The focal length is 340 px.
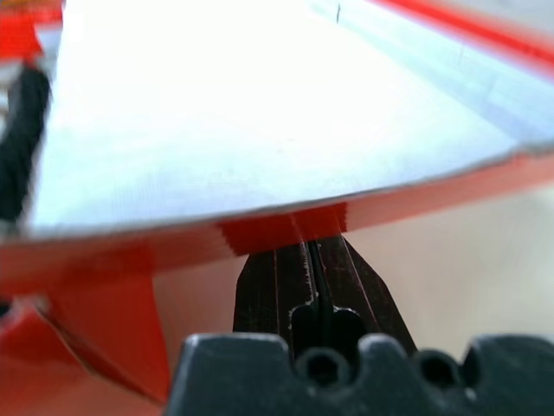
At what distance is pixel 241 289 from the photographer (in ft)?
0.208

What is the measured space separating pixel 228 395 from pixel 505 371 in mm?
42

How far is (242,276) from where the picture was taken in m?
0.066

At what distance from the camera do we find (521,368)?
5.1 cm

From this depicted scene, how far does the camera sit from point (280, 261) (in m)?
0.069

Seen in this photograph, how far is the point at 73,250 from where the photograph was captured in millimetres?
97

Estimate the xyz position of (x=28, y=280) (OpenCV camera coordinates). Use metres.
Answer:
(-0.071, 0.020, 0.098)

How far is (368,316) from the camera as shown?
63mm

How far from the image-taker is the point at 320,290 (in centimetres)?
6.5

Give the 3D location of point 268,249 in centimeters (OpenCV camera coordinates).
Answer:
(-0.1, 0.8, 7.1)

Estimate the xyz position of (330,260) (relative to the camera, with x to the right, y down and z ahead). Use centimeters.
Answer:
(1.2, 1.0, 7.0)

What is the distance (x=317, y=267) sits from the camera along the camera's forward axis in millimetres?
69

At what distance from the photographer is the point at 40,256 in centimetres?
9.4

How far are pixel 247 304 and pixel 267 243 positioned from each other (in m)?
0.017

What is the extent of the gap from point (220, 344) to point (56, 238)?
78 mm
